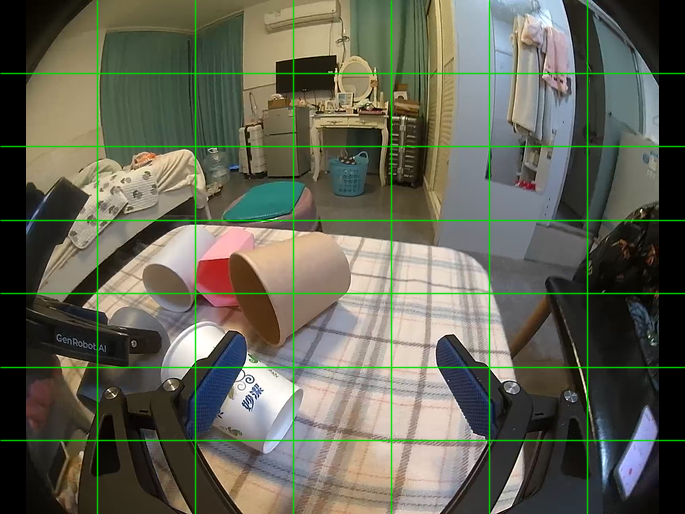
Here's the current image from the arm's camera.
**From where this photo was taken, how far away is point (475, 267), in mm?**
about 304 millimeters

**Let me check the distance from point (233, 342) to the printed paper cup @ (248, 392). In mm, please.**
about 46 millimeters

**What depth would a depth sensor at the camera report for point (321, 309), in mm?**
about 215 millimeters

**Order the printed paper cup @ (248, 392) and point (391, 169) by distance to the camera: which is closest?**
the printed paper cup @ (248, 392)

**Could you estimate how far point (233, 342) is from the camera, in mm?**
about 93 millimeters

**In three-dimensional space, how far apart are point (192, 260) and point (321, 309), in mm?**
about 159 millimeters

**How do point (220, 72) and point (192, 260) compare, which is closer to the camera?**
point (192, 260)

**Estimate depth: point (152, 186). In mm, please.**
about 1076 millimeters

